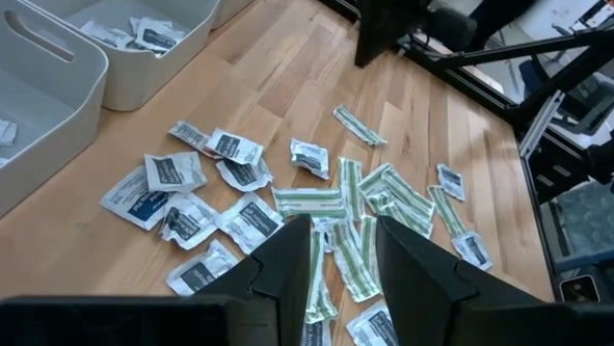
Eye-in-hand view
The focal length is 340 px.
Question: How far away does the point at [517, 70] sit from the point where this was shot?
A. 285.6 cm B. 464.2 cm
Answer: A. 285.6 cm

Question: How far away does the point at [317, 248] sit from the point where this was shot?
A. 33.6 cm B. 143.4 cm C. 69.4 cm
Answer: A. 33.6 cm

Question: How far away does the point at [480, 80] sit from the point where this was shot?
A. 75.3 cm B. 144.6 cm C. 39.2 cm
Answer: A. 75.3 cm

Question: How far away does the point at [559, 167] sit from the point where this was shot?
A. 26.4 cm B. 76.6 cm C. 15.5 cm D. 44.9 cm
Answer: B. 76.6 cm

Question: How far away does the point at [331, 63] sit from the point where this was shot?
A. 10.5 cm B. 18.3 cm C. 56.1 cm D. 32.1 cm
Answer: C. 56.1 cm

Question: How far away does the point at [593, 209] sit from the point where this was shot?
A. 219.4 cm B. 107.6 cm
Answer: A. 219.4 cm

